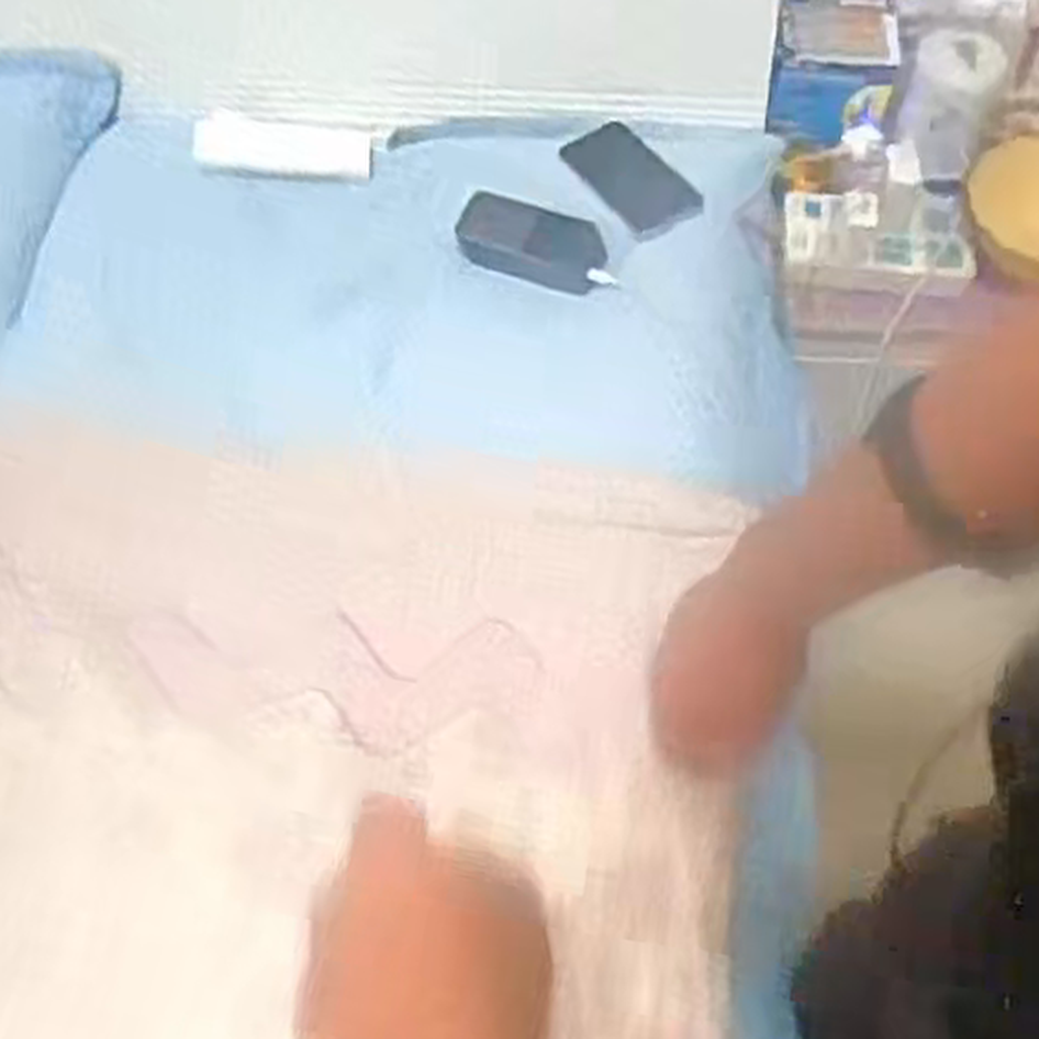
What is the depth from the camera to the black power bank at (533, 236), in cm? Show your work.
Edge pixels: (454, 231), (612, 278)
Actual size parallel to the image plane ≈ 14.7 cm
Size in the image = √((612 - 454)² + (278 - 231)²) = 165 px
Focal length ≈ 1220 px
Depth = focal length × actual size / size in the image = 1220 × 14.7 / 165 = 108.7 cm
